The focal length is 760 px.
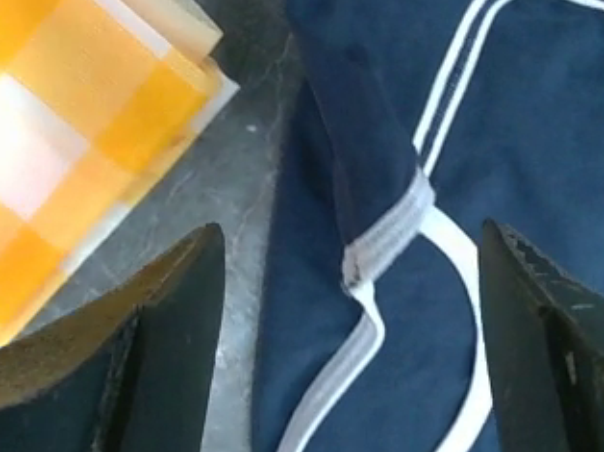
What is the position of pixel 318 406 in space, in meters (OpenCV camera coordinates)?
(0.005, 0.052, 0.226)

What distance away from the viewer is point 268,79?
0.644 ft

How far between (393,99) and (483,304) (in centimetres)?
7.9

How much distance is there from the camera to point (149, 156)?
7.16 inches

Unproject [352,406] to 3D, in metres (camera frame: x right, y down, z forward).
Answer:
(0.016, 0.054, 0.233)

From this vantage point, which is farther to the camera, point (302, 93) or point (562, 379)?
point (302, 93)

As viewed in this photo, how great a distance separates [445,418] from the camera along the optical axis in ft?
0.799

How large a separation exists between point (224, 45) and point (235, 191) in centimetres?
3.9

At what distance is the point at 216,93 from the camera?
17.9 cm

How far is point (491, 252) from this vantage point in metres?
0.133

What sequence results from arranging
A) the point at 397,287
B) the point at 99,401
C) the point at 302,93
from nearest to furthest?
the point at 99,401
the point at 302,93
the point at 397,287

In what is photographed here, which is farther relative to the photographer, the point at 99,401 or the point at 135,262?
the point at 135,262

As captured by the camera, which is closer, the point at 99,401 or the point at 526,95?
the point at 99,401

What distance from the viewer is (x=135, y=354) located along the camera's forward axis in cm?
9.5

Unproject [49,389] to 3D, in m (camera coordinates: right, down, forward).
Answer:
(-0.024, 0.016, 0.077)

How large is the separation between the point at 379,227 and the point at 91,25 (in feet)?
0.264

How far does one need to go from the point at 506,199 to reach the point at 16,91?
0.137 meters

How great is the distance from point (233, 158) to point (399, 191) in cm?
5.5

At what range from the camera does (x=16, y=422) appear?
0.065 meters

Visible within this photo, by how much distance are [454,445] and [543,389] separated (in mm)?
159

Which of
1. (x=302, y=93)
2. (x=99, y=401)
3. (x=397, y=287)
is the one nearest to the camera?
(x=99, y=401)

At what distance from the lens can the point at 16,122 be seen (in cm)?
17.7

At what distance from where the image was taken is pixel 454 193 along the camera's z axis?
0.716 feet
